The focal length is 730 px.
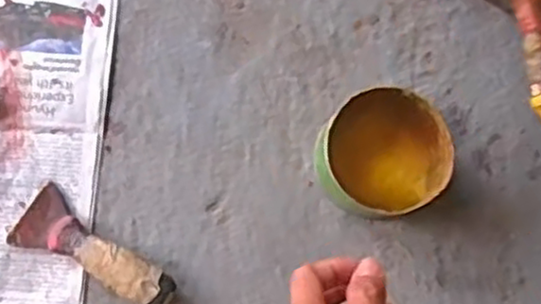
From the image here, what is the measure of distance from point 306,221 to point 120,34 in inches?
9.08

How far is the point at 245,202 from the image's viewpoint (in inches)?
24.52

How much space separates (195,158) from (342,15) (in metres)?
0.186

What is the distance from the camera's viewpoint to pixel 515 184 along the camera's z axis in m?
0.648

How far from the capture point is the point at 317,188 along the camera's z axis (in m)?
0.629

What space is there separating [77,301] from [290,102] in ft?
0.811

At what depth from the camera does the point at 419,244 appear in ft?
2.070

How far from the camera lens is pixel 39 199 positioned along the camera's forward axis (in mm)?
599

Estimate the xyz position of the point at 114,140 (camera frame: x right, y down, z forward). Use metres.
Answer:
(-0.134, -0.010, 0.619)

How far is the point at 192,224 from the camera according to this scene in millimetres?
616

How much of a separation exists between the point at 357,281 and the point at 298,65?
0.822 ft

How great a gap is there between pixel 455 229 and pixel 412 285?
6.0 centimetres

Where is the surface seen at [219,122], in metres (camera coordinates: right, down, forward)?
(-0.044, -0.026, 0.630)

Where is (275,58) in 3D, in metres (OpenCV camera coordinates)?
(0.004, -0.084, 0.644)

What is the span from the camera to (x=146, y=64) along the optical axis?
0.631 metres

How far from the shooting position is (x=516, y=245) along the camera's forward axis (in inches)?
25.17

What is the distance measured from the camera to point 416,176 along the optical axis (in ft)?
2.042

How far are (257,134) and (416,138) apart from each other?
0.134m
